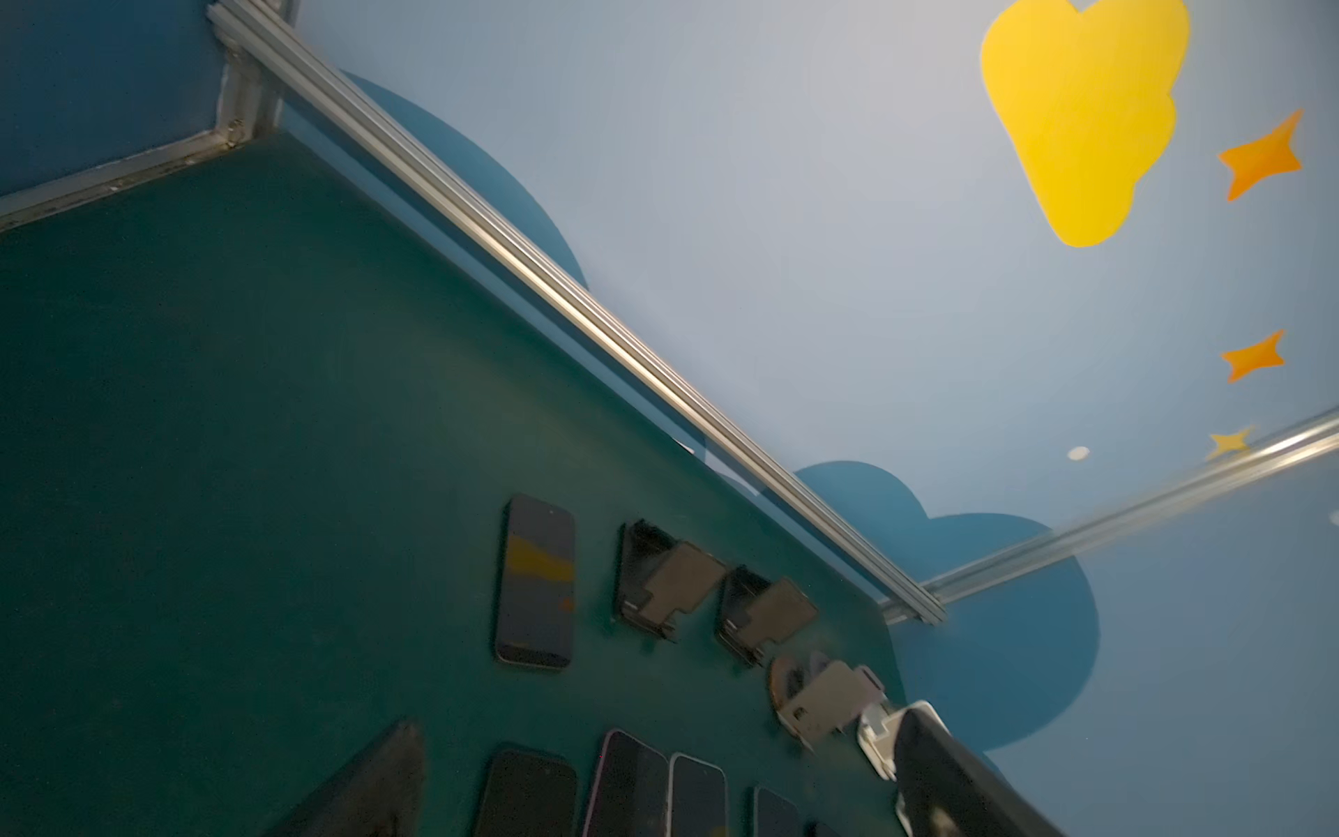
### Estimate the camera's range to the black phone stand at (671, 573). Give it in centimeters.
44.4 cm.

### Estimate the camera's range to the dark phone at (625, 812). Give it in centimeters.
36.4 cm.

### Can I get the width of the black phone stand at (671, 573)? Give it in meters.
0.091 m.

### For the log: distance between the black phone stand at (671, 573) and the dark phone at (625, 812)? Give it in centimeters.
17.6 cm.

